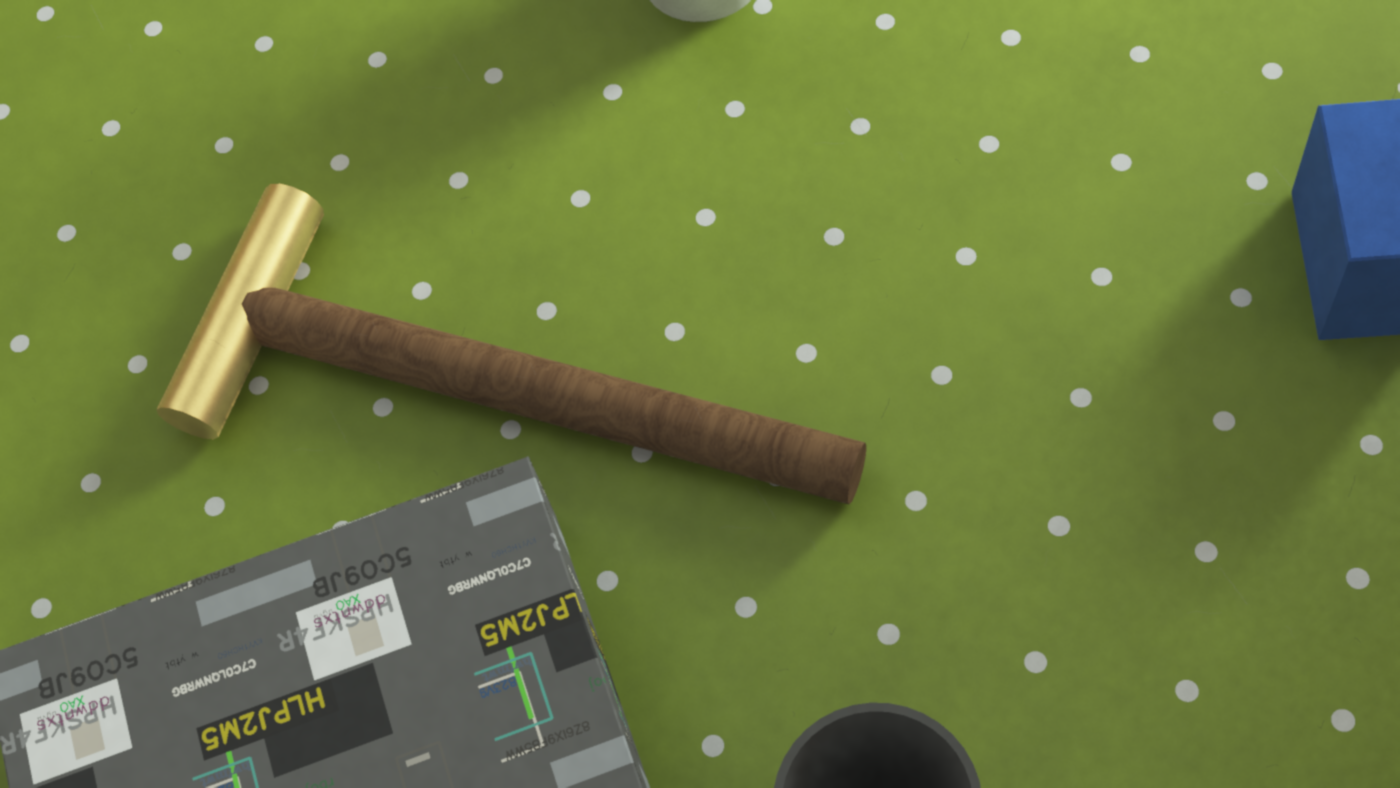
Find the distance between the surface at <1021, 284> and the camera.
A) 40 cm
B) 20 cm
C) 80 cm
C
Find the distance between the hammer at <467, 370> and the camera.
A) 39 cm
B) 78 cm
B
Find the distance between the surface at <1035, 373> and the camera.
A) 78 cm
B) 121 cm
C) 50 cm
D) 33 cm
A
Find the distance between the surface at <346, 629> and the camera.
A) 70 cm
B) 40 cm
A
Find the distance between the surface at <214, 406> and the camera.
A) 79 cm
B) 311 cm
C) 615 cm
D) 157 cm
A
Find the distance between the surface at <1046, 774> and the camera.
A) 148 cm
B) 71 cm
B
